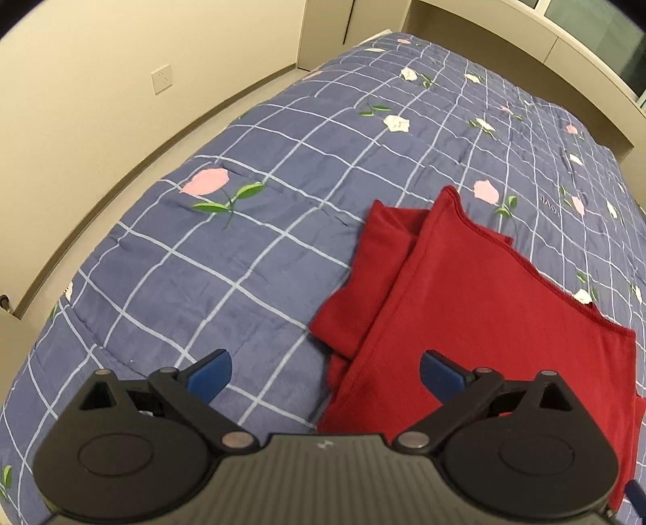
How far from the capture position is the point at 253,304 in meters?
0.23

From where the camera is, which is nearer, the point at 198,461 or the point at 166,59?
the point at 198,461

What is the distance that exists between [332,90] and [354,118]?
0.10 meters

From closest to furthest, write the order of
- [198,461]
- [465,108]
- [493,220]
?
1. [198,461]
2. [493,220]
3. [465,108]

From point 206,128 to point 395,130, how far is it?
1.02 meters

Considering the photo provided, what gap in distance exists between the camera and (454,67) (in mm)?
627

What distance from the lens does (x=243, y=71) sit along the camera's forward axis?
1115 millimetres

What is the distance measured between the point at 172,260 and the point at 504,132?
63.5 centimetres

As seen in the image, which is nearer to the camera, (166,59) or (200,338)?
(200,338)

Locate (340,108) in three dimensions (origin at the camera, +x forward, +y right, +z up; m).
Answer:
(0.391, 0.021, 0.255)

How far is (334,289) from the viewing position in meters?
0.25

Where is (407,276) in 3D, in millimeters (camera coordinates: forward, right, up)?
(232, 65, 4)

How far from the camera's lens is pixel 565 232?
38.1 centimetres

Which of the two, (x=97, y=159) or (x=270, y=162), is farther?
(x=97, y=159)

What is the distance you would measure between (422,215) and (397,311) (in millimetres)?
118

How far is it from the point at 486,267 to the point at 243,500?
29.3 cm

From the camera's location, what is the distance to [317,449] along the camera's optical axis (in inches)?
2.26

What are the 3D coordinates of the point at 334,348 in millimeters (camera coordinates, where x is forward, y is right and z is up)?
(214, 6, -49)

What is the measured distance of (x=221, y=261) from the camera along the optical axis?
24.2 cm

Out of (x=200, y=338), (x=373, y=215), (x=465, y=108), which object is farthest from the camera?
(x=465, y=108)

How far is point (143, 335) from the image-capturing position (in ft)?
0.67

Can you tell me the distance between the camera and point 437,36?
4.009 ft

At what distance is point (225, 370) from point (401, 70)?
66.4 centimetres
